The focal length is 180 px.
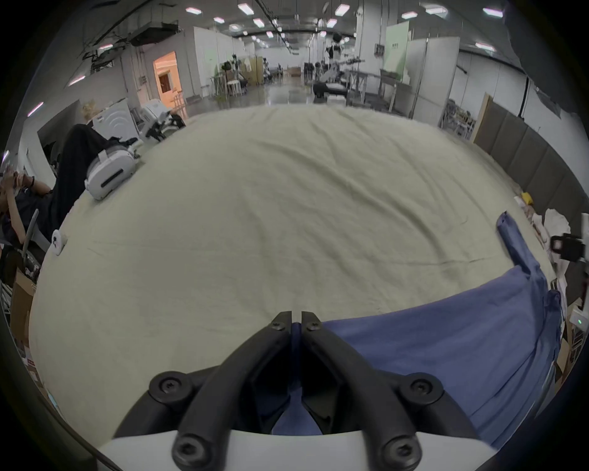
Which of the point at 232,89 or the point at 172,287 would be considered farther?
the point at 232,89

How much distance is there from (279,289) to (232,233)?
3.92 inches

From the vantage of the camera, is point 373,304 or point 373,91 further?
point 373,91

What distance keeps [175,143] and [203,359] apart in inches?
25.36

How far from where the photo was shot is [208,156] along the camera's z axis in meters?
0.364

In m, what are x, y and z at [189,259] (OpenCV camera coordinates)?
(-0.132, 0.030, 0.197)

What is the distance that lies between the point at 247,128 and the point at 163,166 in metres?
0.270

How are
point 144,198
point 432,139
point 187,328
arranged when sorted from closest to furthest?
1. point 187,328
2. point 144,198
3. point 432,139

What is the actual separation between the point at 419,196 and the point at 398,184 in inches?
1.85

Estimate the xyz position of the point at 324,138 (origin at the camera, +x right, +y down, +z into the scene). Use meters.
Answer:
(0.077, -0.252, 0.411)

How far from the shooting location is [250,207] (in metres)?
0.251

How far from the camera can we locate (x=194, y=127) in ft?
1.826

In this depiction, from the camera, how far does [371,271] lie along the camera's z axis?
0.618 ft

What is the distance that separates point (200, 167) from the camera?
0.335 metres

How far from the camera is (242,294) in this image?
17.3 centimetres

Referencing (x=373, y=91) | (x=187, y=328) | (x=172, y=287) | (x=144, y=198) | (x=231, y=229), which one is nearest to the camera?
(x=187, y=328)

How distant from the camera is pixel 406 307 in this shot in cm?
16.0

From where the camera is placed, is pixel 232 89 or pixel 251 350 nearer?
pixel 251 350

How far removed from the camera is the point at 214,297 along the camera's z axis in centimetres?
17.0

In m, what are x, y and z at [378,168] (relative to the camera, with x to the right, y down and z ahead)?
(0.176, -0.141, 0.327)

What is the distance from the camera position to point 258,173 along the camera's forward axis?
1.003ft

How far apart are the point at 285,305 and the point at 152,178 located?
0.435m
